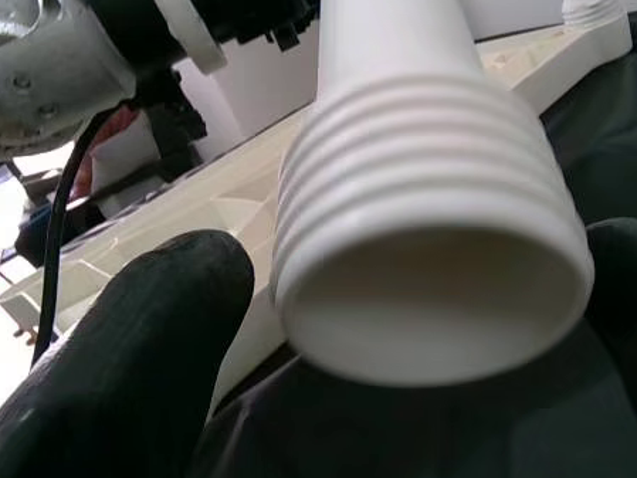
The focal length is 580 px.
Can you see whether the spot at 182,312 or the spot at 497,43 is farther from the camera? spot at 497,43
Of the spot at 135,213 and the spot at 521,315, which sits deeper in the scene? spot at 135,213
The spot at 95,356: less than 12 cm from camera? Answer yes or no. yes
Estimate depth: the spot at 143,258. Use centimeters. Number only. 8.3
